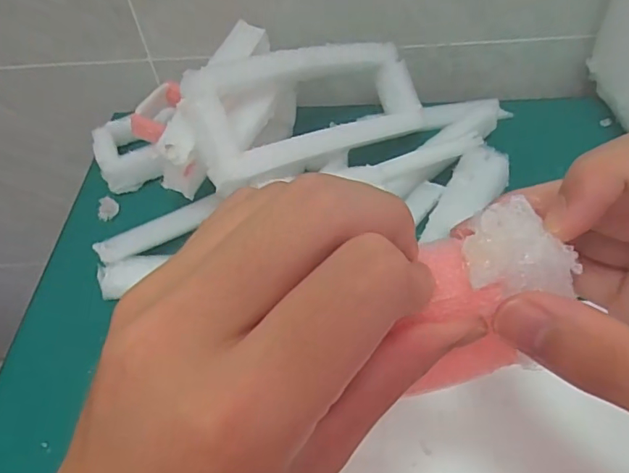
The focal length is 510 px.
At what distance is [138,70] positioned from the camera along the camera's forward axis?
621 mm

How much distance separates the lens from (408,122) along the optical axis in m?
0.54

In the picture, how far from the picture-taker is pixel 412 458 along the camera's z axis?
34.9 centimetres

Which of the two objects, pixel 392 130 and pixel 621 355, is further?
pixel 392 130

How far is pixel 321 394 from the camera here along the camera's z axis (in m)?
0.10

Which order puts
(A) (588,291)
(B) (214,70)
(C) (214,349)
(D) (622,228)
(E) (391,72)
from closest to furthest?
(C) (214,349) → (D) (622,228) → (A) (588,291) → (B) (214,70) → (E) (391,72)

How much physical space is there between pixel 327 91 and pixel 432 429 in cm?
40.3

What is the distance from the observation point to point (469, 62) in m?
0.61

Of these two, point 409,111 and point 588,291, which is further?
point 409,111

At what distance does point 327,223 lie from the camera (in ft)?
0.35

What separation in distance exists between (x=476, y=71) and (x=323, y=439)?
0.58 meters

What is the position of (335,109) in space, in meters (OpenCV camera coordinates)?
(0.024, -0.147, 0.597)

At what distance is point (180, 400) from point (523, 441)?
326mm

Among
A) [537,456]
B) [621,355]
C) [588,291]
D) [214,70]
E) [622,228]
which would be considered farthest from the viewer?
[214,70]

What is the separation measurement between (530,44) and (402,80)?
0.18m

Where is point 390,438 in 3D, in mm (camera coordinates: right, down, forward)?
(53, 141, 357)

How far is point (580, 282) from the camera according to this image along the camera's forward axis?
18.8cm

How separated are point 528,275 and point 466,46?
0.53 m

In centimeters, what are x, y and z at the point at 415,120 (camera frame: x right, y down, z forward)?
(10.6, -12.2, 54.1)

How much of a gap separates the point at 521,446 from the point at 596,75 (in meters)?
0.42

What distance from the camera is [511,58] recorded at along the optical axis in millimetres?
601

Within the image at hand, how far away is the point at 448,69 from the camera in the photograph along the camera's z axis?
61.2 cm

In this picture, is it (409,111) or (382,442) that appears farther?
(409,111)
